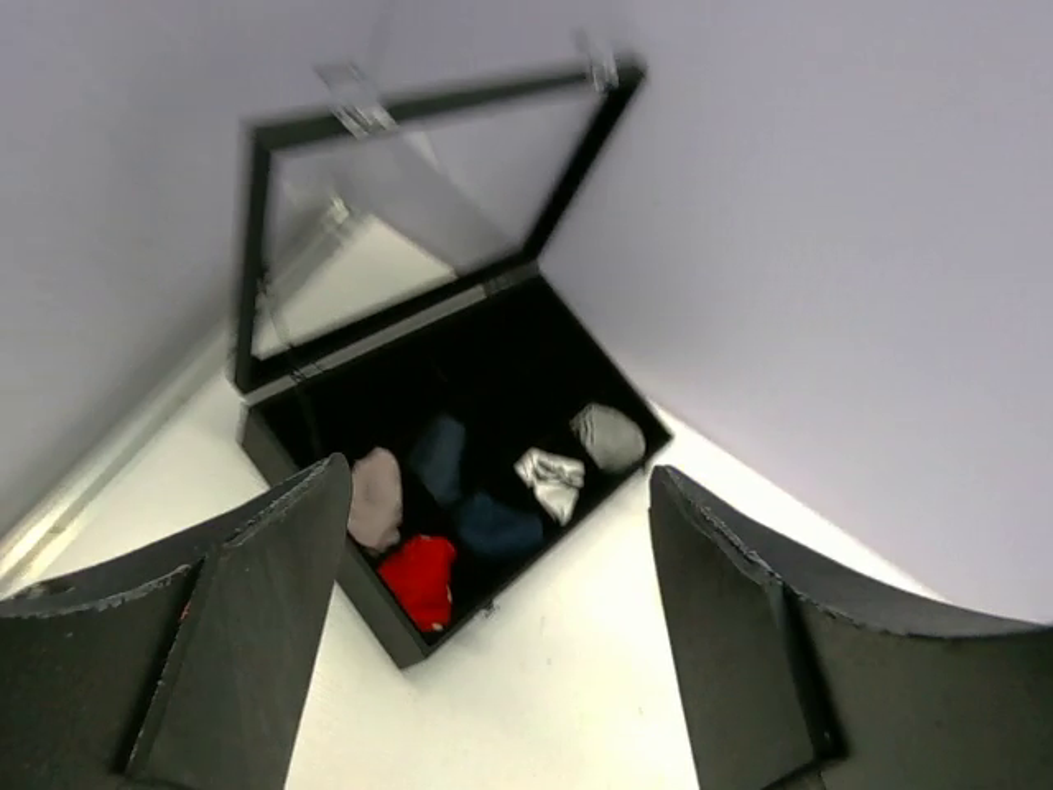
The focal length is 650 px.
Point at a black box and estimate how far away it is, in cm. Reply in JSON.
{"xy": [484, 346], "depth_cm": 66.0}
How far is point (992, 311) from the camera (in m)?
0.559
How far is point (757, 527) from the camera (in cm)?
10.4
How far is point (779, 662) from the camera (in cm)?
7.5
